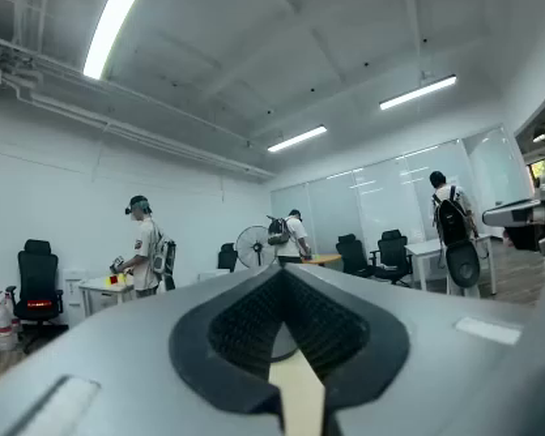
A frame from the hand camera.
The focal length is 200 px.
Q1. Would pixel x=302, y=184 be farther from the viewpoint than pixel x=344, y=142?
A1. yes

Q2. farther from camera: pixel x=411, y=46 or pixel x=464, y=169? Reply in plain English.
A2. Ranking pixel x=411, y=46 and pixel x=464, y=169 by depth, the farther comes out as pixel x=464, y=169.

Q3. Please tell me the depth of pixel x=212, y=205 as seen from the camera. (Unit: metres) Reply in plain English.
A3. The depth of pixel x=212, y=205 is 4.06 metres.

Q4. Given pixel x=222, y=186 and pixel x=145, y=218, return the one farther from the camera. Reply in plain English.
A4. Of pixel x=222, y=186 and pixel x=145, y=218, the one farther from the camera is pixel x=222, y=186.

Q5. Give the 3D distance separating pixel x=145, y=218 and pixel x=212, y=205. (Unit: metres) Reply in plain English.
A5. The distance separating pixel x=145, y=218 and pixel x=212, y=205 is roughly 2.03 metres.

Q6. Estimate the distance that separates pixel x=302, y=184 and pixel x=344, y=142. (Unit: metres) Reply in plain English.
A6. Measured in 3D, the distance from pixel x=302, y=184 to pixel x=344, y=142 is 1.43 metres.

